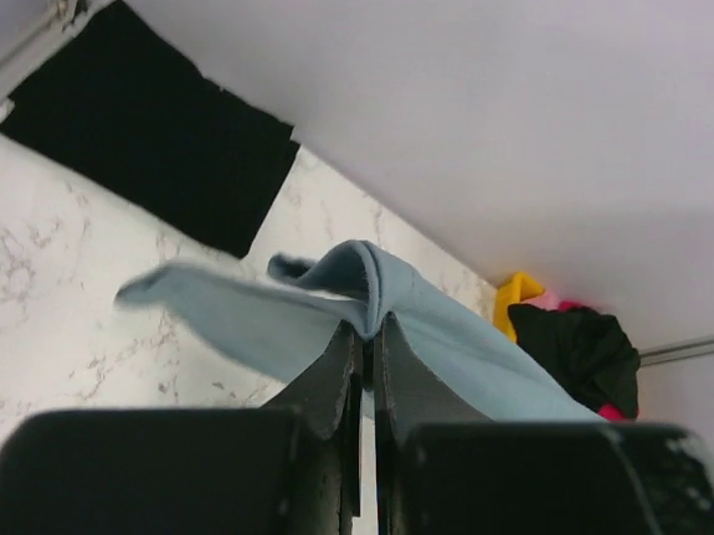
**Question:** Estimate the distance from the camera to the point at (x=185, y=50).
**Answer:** About 68.6cm

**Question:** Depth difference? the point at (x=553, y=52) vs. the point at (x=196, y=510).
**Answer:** About 53.0cm

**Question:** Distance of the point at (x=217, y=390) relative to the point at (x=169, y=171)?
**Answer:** About 27.0cm

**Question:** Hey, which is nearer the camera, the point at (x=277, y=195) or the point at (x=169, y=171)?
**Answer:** The point at (x=169, y=171)

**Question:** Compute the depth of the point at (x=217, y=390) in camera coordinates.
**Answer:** About 56.6cm

